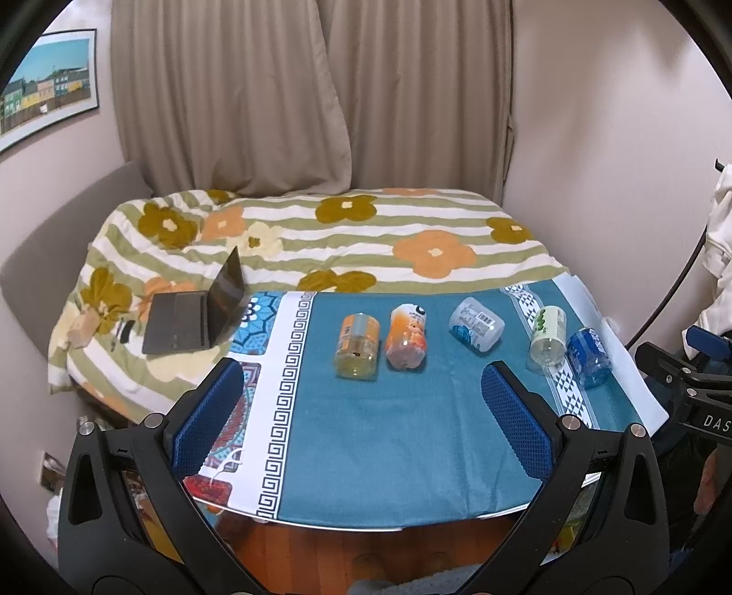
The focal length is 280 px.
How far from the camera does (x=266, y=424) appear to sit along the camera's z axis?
1.101 ft

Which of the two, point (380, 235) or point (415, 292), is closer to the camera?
point (415, 292)

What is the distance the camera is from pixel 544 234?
1.152 m

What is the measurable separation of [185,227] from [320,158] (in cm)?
75.5

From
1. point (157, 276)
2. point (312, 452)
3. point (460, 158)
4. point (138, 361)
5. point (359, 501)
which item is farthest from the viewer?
point (460, 158)

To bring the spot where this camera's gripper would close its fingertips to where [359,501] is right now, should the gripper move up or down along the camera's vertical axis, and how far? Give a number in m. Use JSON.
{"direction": "down", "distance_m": 0.222}

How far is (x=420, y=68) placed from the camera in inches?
43.90

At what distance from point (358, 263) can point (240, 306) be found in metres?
0.403

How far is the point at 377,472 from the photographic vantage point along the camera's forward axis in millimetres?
286

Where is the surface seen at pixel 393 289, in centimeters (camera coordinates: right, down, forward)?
(8.5, 2.6, 83.5)

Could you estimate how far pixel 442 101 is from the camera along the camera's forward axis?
1.245 m

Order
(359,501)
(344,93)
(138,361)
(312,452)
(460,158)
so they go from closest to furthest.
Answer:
(359,501) → (312,452) → (138,361) → (344,93) → (460,158)

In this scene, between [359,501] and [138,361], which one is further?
[138,361]

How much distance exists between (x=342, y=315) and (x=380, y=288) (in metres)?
0.359

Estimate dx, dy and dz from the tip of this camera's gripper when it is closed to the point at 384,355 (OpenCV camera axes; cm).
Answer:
(3.1, 8.2, 30.0)

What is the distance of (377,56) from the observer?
104.9cm

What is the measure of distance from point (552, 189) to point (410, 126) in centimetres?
79.4

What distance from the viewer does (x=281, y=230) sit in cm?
111.6

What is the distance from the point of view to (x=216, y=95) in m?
1.065

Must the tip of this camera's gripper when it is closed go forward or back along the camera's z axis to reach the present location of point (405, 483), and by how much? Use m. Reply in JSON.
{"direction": "forward", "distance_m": 0.142}

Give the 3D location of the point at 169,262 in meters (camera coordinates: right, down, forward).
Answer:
(-0.763, -0.073, 0.913)

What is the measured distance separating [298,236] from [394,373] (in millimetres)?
810

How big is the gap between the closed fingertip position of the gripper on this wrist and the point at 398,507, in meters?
0.258

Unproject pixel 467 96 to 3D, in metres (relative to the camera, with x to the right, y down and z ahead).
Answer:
(0.563, -1.009, 1.231)

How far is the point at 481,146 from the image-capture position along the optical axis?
55.28 inches

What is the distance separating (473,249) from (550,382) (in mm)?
686
